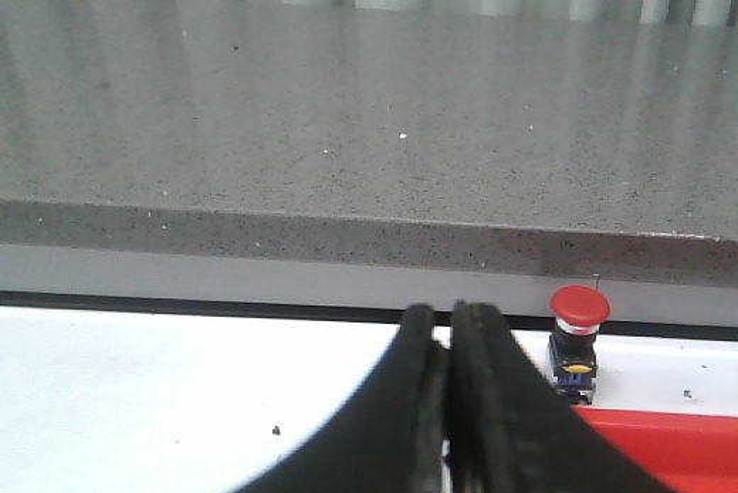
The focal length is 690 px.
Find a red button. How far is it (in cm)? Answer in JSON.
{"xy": [578, 304], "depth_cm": 46.1}
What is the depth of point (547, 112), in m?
0.720
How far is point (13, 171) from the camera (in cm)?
54.9
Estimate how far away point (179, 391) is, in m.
0.478
